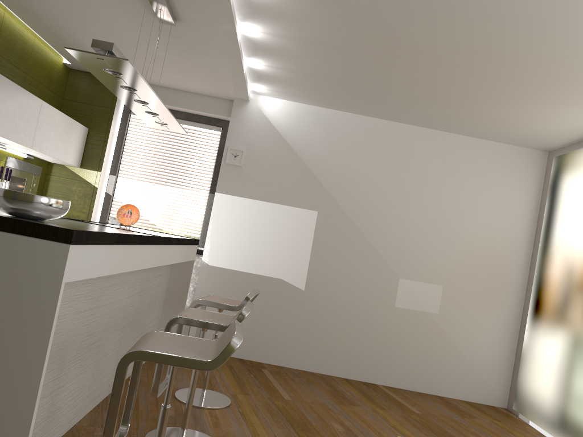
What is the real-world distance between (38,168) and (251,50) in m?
2.60

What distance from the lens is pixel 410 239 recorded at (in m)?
5.33

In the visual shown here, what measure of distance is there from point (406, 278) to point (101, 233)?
3.82m

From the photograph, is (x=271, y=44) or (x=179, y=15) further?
(x=271, y=44)

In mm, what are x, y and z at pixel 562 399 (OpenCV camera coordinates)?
(2326, 1558, 4339)

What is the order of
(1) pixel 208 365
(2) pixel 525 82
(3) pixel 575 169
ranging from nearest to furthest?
(1) pixel 208 365 → (2) pixel 525 82 → (3) pixel 575 169

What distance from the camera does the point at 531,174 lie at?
17.7ft

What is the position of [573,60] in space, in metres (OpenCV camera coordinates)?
(1.82, -1.02, 3.27)

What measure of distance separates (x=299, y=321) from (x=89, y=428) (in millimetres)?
2690

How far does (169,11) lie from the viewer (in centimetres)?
343

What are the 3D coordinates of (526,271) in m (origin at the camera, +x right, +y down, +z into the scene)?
(2.49, 0.56, 5.35)

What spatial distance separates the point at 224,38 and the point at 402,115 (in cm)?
214

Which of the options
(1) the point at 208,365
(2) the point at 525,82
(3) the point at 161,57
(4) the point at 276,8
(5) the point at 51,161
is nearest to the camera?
(1) the point at 208,365

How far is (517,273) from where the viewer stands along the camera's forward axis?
17.5ft

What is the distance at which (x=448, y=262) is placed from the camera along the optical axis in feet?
17.5

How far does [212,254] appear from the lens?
17.3 ft

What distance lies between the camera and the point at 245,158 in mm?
5328

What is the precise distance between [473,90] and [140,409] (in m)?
3.46

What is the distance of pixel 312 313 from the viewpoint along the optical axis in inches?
207

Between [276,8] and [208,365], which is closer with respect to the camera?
[208,365]

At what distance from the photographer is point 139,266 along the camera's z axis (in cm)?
282

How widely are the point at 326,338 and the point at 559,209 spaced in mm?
2654

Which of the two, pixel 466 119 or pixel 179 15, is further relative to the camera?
pixel 466 119
